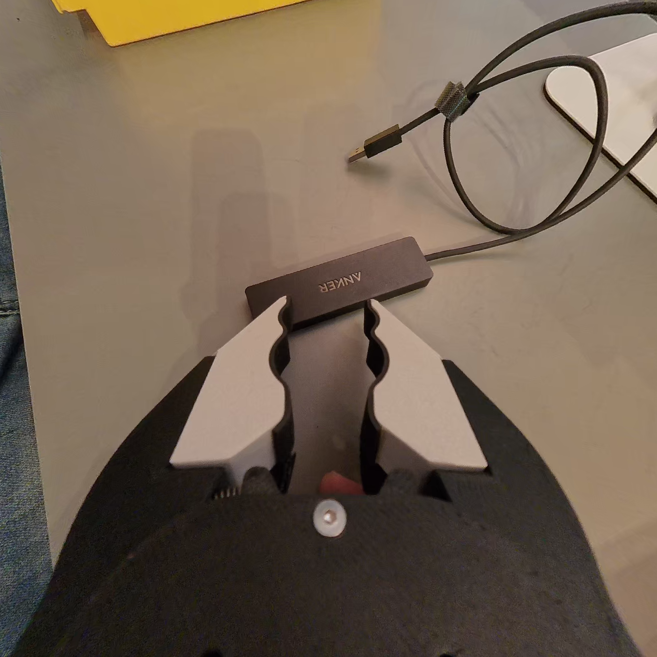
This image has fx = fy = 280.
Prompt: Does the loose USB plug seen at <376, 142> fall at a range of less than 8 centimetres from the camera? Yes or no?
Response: no

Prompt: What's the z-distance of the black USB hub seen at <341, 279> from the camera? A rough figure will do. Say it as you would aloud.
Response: sixteen centimetres

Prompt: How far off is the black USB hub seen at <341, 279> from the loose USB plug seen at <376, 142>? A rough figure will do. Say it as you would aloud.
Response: ten centimetres

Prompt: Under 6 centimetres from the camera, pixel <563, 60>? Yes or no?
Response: no

